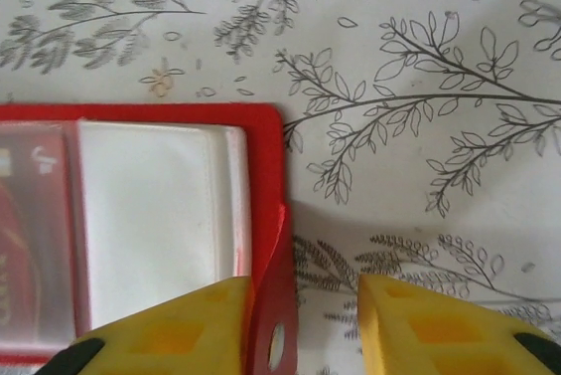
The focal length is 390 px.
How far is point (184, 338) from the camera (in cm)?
7.2
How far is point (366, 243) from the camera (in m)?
0.110
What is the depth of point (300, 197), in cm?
11.7
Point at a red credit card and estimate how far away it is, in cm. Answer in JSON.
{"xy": [26, 201], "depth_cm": 14.9}
